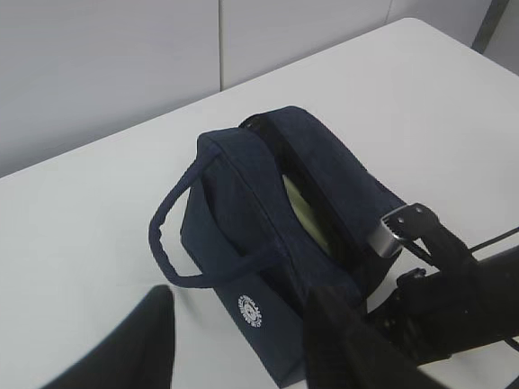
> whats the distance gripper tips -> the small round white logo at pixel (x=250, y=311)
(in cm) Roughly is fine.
The gap between the jaw tips and the small round white logo at pixel (x=250, y=311) is about 32 cm.
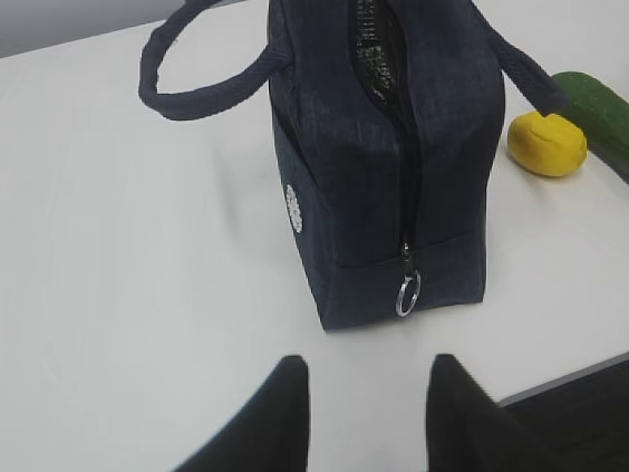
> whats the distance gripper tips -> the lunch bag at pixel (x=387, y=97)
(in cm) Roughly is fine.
The gap between the jaw tips and the lunch bag at pixel (x=387, y=97) is about 17 cm.
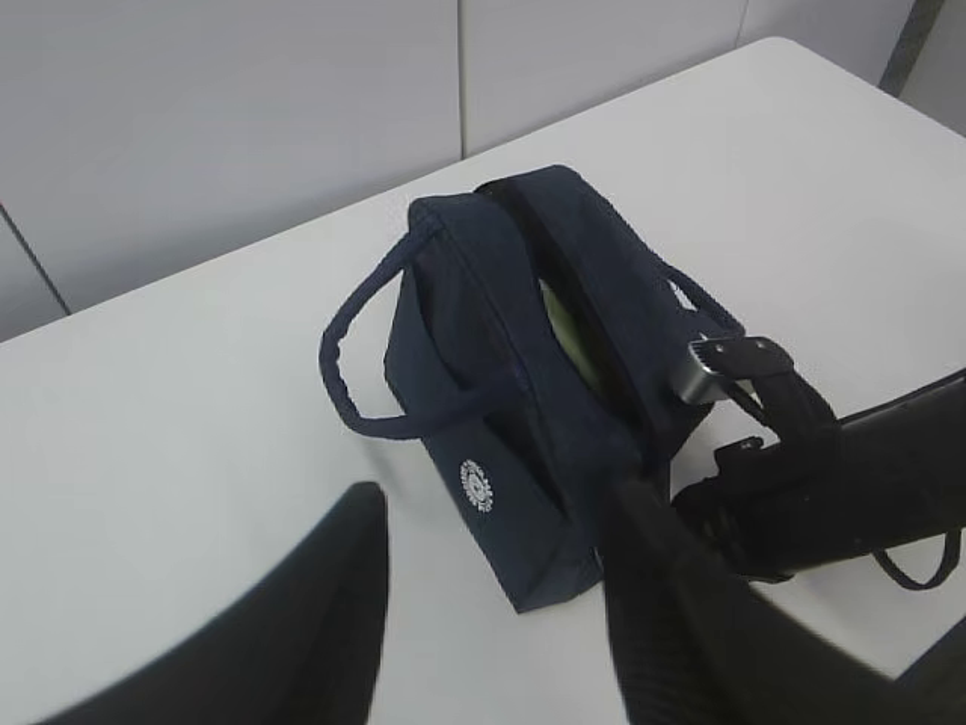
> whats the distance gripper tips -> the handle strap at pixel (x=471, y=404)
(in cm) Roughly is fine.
The gap between the jaw tips and the handle strap at pixel (x=471, y=404) is about 27 cm.
